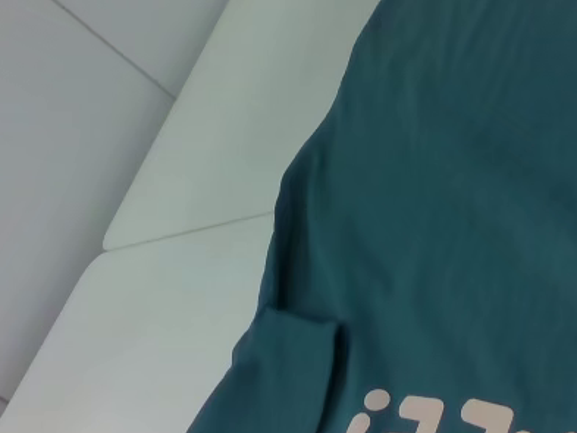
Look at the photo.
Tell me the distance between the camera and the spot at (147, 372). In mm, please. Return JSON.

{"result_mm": 683}

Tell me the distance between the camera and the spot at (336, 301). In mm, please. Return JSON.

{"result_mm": 546}

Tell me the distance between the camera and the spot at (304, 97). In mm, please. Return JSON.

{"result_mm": 761}

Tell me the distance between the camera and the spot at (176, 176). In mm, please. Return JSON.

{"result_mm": 878}

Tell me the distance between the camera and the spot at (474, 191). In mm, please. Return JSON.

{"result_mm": 508}

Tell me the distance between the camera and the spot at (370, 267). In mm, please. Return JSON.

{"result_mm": 541}

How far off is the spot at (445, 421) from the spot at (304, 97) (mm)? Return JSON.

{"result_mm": 392}

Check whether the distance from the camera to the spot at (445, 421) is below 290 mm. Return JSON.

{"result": false}

